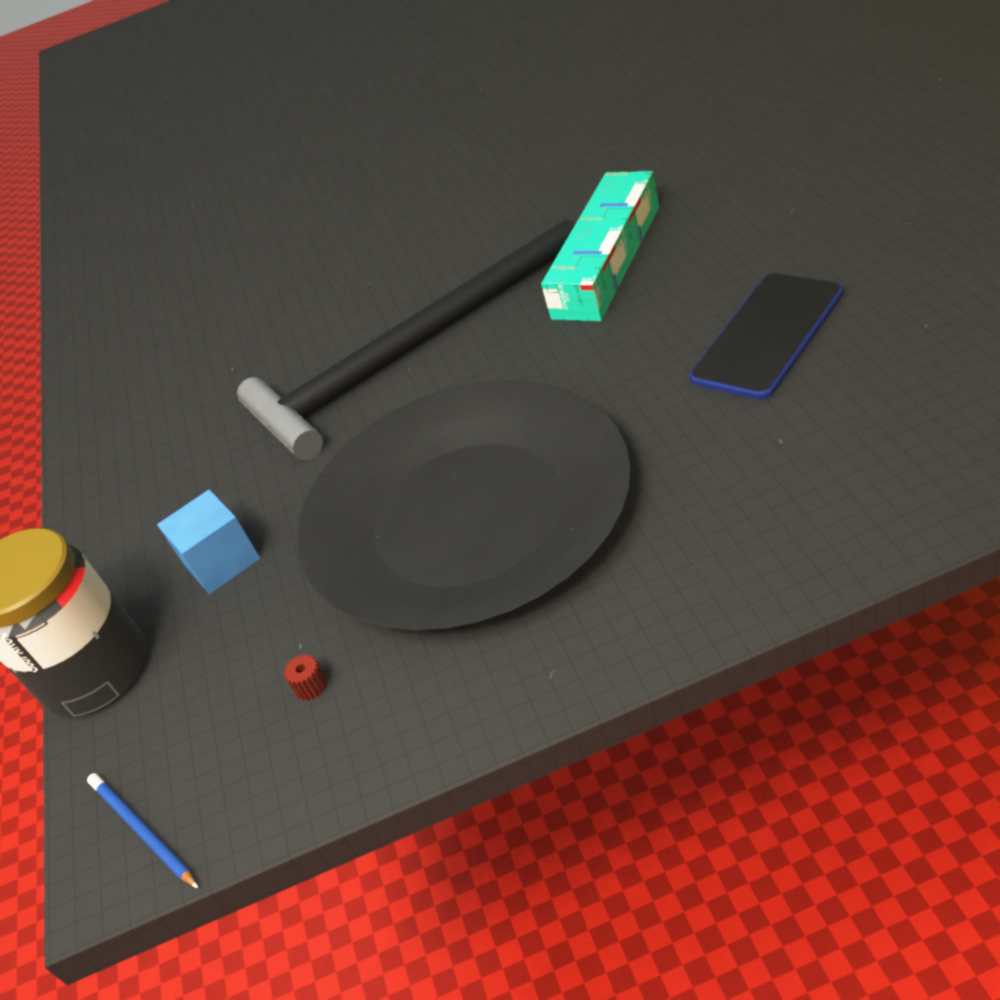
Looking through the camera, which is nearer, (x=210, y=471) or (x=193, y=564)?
(x=193, y=564)

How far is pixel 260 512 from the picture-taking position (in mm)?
888

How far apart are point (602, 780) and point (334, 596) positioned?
78.0 cm

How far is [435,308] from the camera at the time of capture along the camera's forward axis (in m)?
0.983

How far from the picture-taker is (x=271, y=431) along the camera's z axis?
3.068ft

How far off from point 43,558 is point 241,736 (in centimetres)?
17.3

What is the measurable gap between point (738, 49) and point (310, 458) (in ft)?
2.291

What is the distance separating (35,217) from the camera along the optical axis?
3163 millimetres

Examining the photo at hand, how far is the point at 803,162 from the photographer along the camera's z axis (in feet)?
3.424

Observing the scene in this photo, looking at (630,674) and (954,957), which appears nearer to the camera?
(630,674)

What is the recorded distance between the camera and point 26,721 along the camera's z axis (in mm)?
1785

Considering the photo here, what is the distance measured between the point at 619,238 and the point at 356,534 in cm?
35.4

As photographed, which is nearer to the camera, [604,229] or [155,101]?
[604,229]

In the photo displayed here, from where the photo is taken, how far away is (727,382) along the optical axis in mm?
842

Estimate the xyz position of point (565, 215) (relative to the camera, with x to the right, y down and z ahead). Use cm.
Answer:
(6.3, -27.4, 108.5)

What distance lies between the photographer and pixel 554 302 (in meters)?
0.954

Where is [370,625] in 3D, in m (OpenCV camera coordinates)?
(-0.089, 0.086, 0.772)
